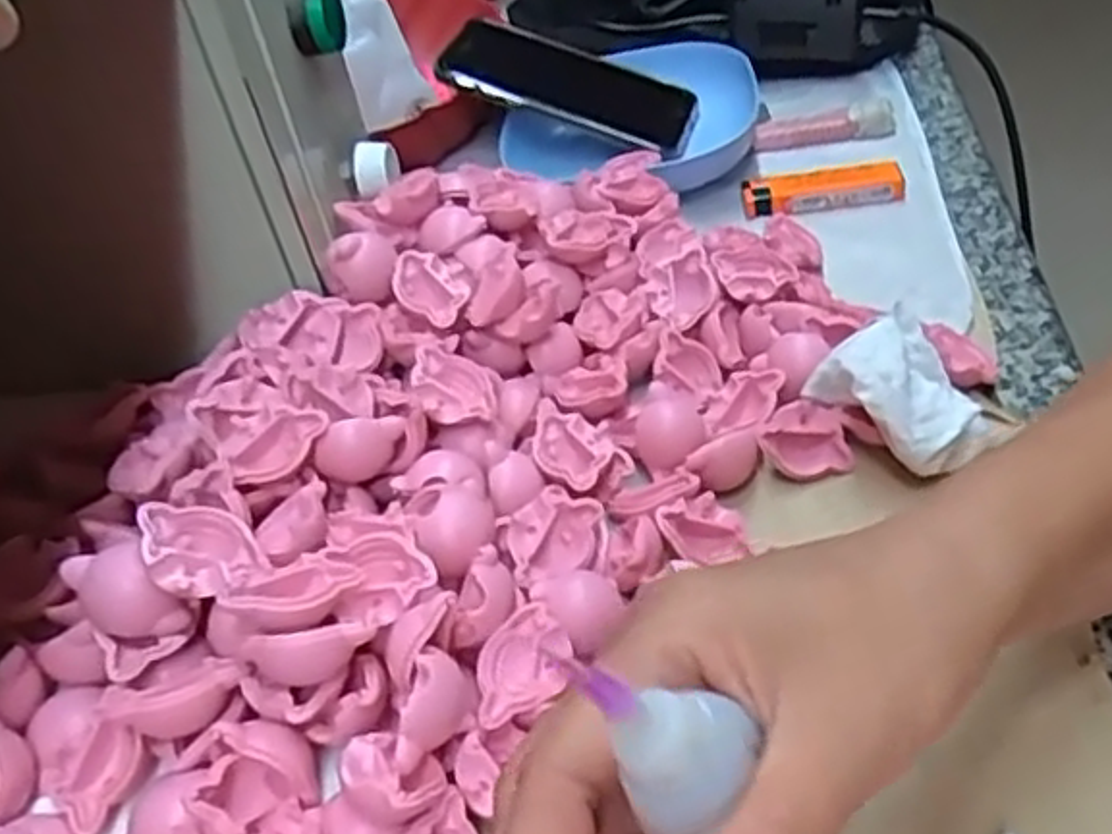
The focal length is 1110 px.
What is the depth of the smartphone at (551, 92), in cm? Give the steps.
Edge pixels: (447, 45), (689, 131)
True span parallel to the image plane ≈ 14.0 cm
Span in the image = √((689 − 447)² + (131 − 45)²) = 257 px
Depth = focal length × true span / span in the image = 1110 × 14.0 / 257 = 60.5 cm
